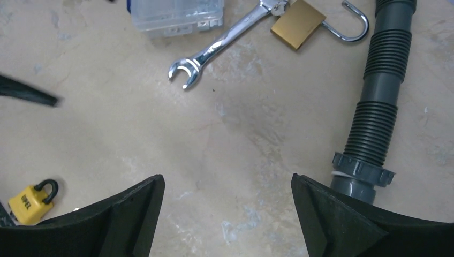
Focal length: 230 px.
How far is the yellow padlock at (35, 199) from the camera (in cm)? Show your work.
Actual size ≈ 4.7 cm
Endpoints: (26, 187), (45, 212)
Size in pixels = √((45 - 26)² + (212 - 187)²) = 31 px
Distance = focal length · actual size / size in pixels = 230 · 4.7 / 31 = 34.9 cm
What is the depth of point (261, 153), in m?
0.334
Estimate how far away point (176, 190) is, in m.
0.340
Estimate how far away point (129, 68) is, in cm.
37.6
